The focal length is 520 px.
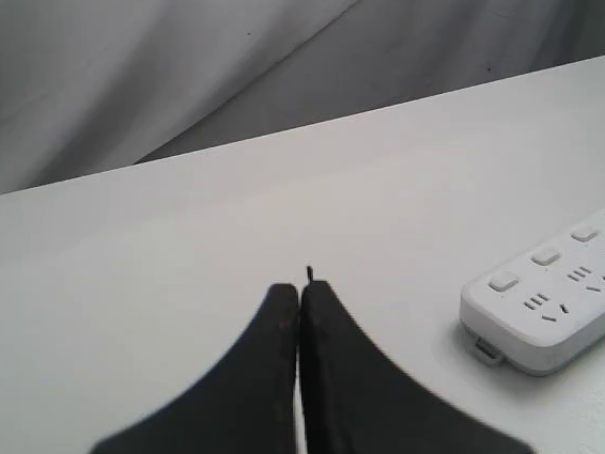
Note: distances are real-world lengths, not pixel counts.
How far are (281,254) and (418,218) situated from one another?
0.424ft

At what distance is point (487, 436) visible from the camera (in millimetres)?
60

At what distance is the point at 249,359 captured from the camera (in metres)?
0.083

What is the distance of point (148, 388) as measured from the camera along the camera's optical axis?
36.5 centimetres

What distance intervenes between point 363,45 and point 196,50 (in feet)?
1.055

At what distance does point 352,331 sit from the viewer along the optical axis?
0.306 ft

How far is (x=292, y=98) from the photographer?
1006 mm

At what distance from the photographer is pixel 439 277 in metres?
0.412

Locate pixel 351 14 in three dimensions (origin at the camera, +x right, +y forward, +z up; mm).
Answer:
(90, 956, 392)

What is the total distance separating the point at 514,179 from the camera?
0.512 m

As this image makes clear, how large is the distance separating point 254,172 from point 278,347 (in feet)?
1.731

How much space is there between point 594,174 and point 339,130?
290 millimetres

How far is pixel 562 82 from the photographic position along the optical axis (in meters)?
0.690

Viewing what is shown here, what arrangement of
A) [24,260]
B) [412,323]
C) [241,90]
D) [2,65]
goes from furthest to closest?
[241,90] → [2,65] → [24,260] → [412,323]

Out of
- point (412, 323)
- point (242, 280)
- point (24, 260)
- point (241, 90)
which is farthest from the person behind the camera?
point (241, 90)

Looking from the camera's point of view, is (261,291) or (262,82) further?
(262,82)

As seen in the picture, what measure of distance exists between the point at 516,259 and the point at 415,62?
0.768 meters

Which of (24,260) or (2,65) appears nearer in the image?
(24,260)

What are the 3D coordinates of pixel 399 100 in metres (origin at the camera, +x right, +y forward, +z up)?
(0.201, 1.084, 0.262)

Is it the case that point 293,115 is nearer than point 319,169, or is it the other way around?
point 319,169

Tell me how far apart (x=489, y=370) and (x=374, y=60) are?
80.2 centimetres

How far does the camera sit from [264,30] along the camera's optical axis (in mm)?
917

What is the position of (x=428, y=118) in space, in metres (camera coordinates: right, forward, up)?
(0.158, 0.658, 0.137)
